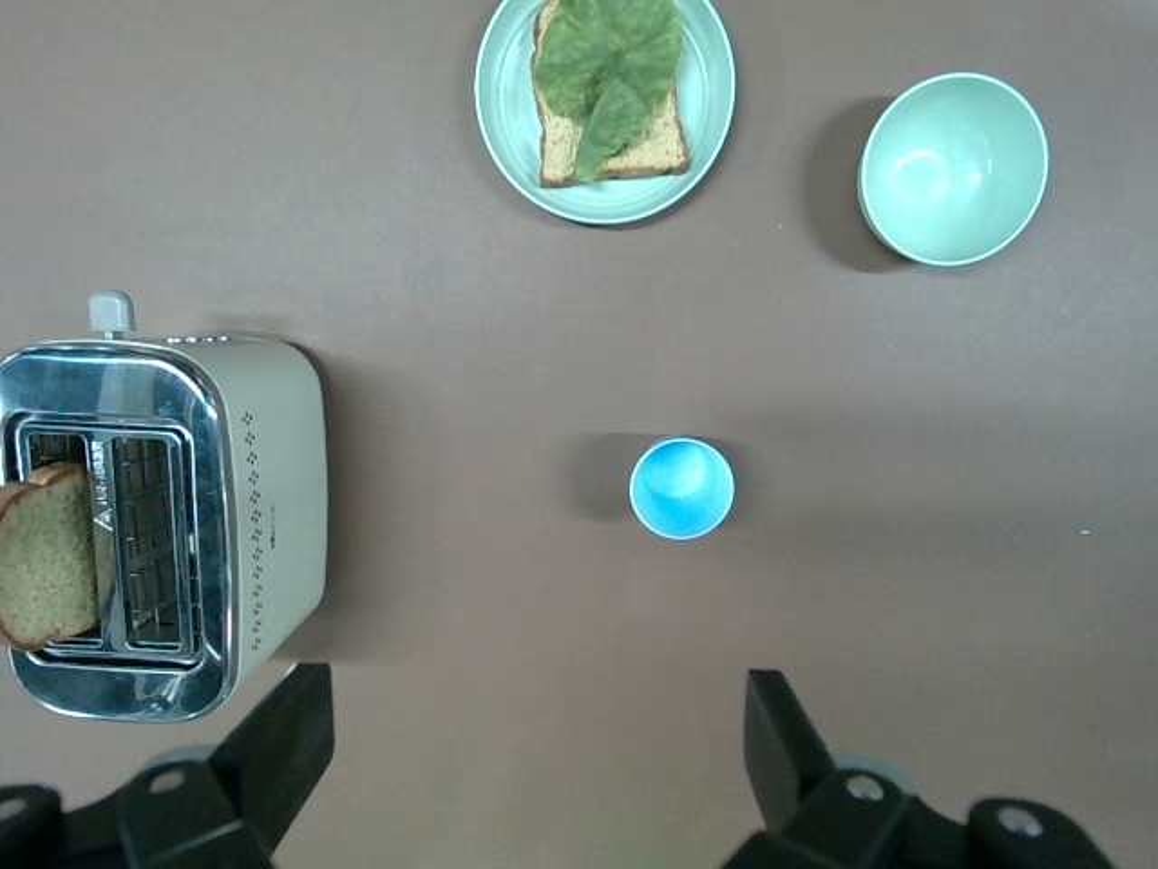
<question>What depth would a depth sensor at the camera report for the toaster?
Options: 16.8 inches | 25.7 inches</question>
<answer>16.8 inches</answer>
<question>What depth would a depth sensor at the camera report for the blue cup at pixel [681, 480]?
Options: 11.2 inches | 23.5 inches | 49.1 inches | 102.6 inches</question>
<answer>23.5 inches</answer>
<question>Not the length, the width: how wide is the blue cup at pixel [681, 480]?
Options: 2.2 inches | 3.3 inches</question>
<answer>3.3 inches</answer>
<question>Let me check the distance from the blue cup at pixel [681, 480] to the toaster at pixel [194, 429].
Options: 14.4 inches | 26.6 inches</question>
<answer>14.4 inches</answer>
